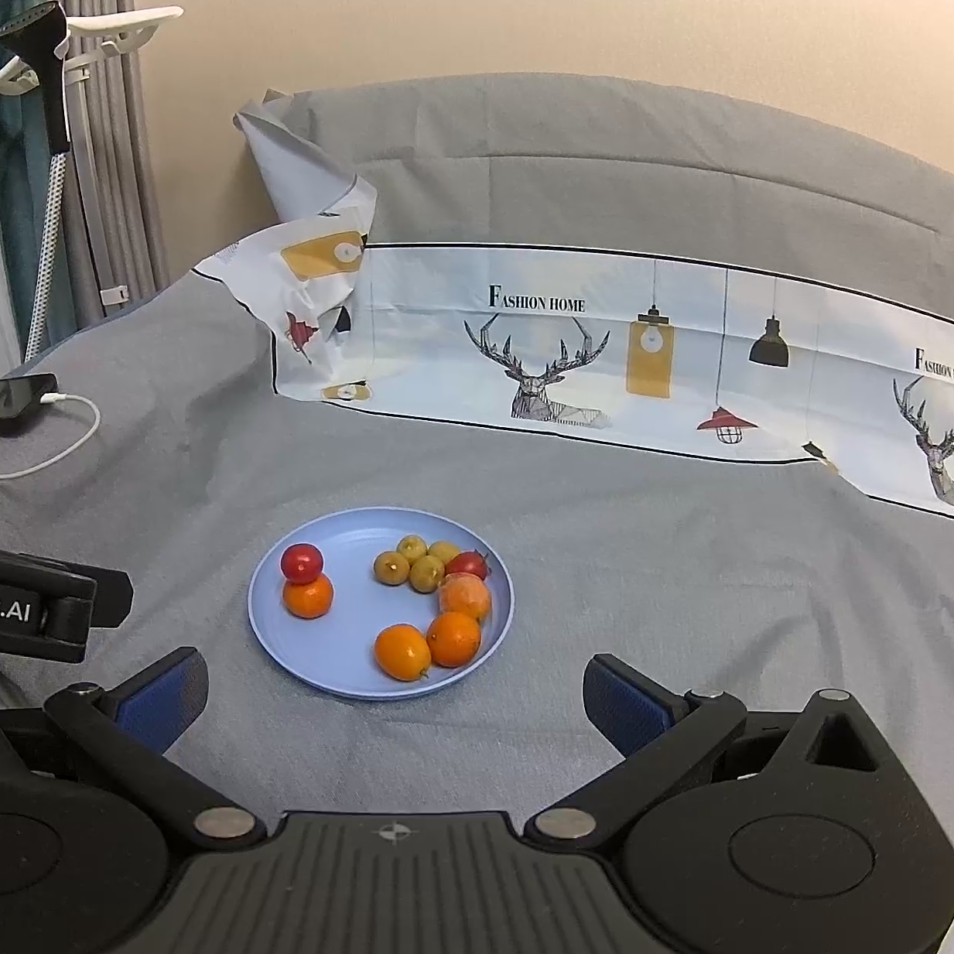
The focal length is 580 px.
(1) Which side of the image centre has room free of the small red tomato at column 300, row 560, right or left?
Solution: Right.
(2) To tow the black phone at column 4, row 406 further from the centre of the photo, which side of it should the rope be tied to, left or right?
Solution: Left.
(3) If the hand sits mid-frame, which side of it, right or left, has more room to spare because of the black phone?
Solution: Right.
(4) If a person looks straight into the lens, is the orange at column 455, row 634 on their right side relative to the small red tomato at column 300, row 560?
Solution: No.
